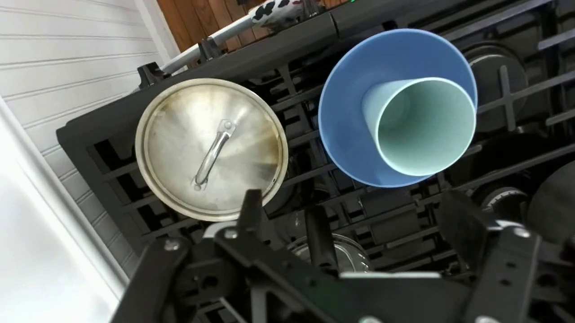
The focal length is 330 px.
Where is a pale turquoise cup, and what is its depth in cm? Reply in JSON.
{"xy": [422, 128], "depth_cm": 36.0}
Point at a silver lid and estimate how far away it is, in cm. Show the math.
Position in the image: (188, 139)
Edge pixels: (145, 180), (277, 117)
Size in the image = sqrt((277 - 145)^2 + (180 - 117)^2) = 146 px
True size: about 19.3 cm
Depth = focal length * true size / size in the image = 330 * 19.3 / 146 = 43.6 cm
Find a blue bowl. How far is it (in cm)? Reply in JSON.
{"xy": [343, 117], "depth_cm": 38.8}
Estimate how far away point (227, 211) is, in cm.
46.1
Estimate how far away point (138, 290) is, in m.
0.09
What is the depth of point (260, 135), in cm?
42.3
